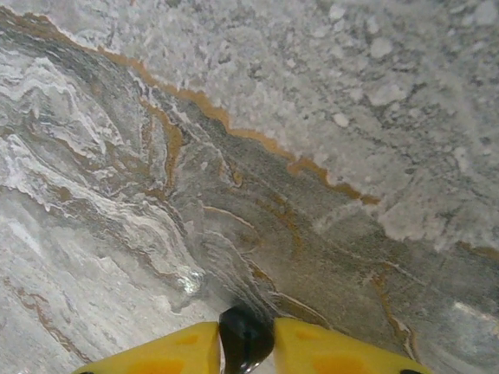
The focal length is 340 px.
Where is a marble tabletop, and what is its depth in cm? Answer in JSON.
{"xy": [313, 130], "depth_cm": 6.7}
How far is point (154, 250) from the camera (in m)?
0.100
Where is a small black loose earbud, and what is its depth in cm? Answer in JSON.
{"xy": [243, 333], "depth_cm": 8.8}
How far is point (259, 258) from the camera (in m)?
0.085
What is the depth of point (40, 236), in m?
0.123
